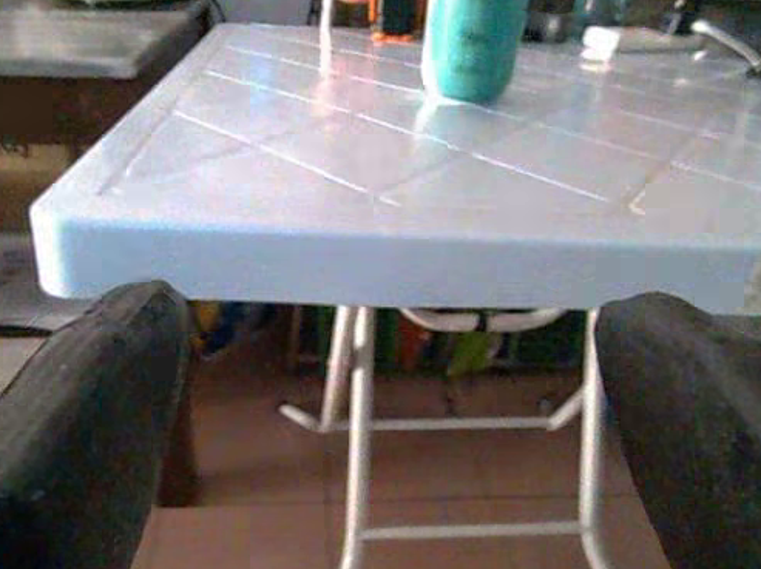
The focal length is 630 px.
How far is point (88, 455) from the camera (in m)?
0.066
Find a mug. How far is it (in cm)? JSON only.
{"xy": [477, 14], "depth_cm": 47.6}
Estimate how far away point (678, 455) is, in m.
0.078
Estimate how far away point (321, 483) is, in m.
1.064
